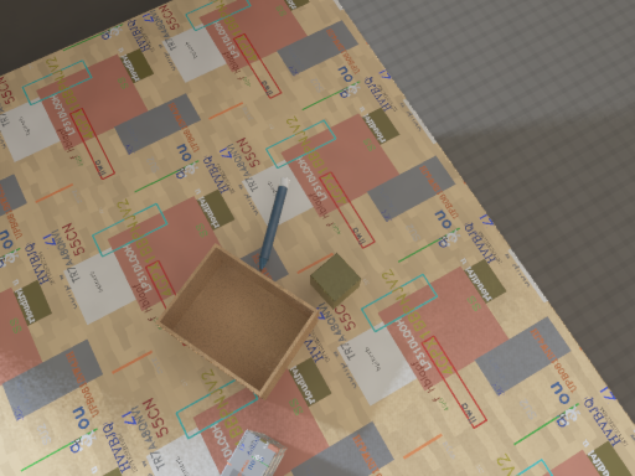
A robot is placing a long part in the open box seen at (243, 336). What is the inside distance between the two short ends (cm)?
14.2
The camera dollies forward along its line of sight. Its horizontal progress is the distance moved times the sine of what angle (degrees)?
19
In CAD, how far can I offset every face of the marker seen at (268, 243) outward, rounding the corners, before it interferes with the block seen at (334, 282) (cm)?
6.2
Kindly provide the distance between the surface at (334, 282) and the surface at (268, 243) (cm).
10.8
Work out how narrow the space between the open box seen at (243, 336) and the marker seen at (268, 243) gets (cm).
1.0
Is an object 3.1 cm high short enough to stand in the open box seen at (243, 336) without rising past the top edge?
yes
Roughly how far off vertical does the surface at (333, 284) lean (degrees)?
90
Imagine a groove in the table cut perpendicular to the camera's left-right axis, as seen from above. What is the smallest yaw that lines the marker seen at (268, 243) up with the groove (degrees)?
12
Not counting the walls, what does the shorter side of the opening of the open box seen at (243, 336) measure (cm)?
10.9
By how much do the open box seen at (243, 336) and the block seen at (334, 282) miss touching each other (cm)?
2.4
